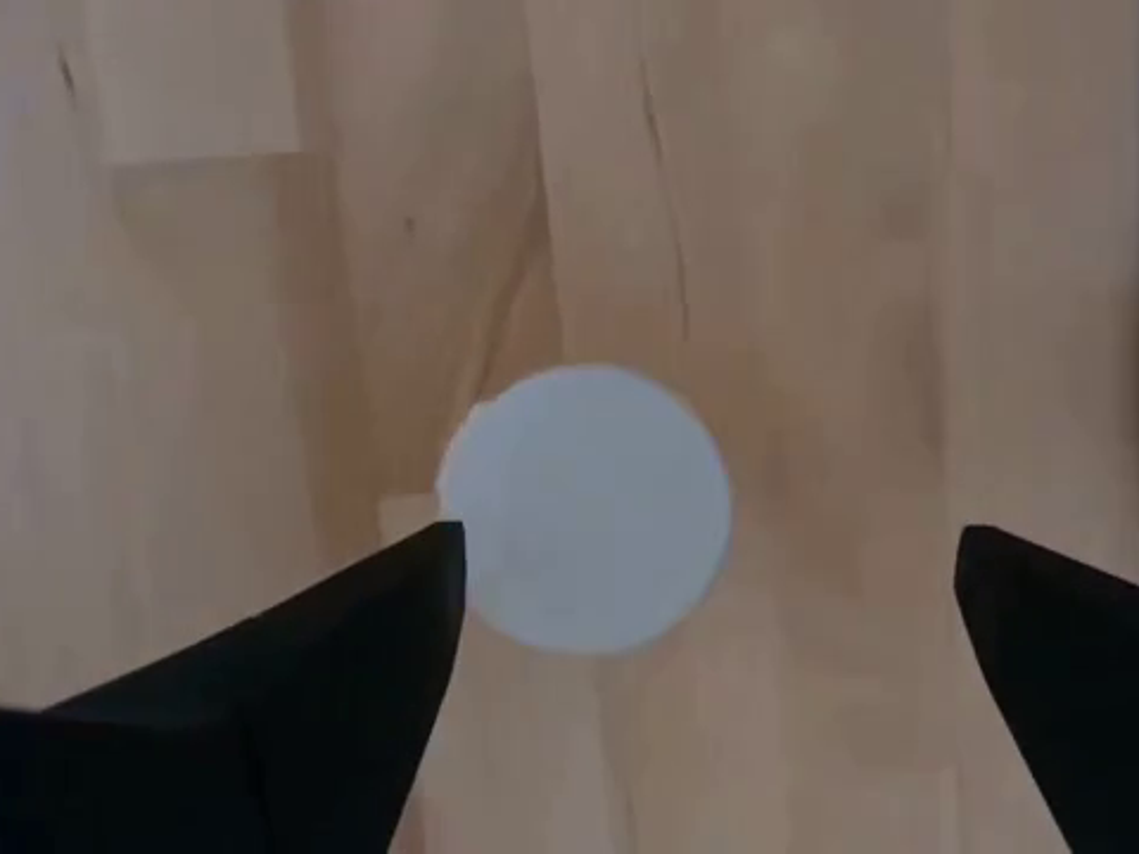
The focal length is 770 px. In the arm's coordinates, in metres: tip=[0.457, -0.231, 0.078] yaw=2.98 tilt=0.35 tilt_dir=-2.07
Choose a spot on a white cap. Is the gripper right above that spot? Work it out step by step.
White cap: pixel (587, 504)
Where the gripper would land: (713, 553)
Gap right in the picture ≈ -0.020 m
Gap up in the picture ≈ 0.008 m
Picture right, in the arm's axes = (cos(yaw), sin(yaw)) = (cos(2.98), sin(2.98)) = (-0.987, 0.161)
Picture up, in the arm's axes = (-sin(yaw), cos(yaw)) = (-0.161, -0.987)
Move = gap right * picture right + gap up * picture up = -0.020 * (-0.987, 0.161) + 0.008 * (-0.161, -0.987) = (0.018, -0.011) m
Goal = tip + move = (0.457, -0.231) + (0.018, -0.011) = (0.475, -0.242) m
Length of the move = sqrt(0.018^2 + (-0.011)^2) = 0.021 m
Lined up (within 0.02 m)? 0.021 >= 0.02, so no
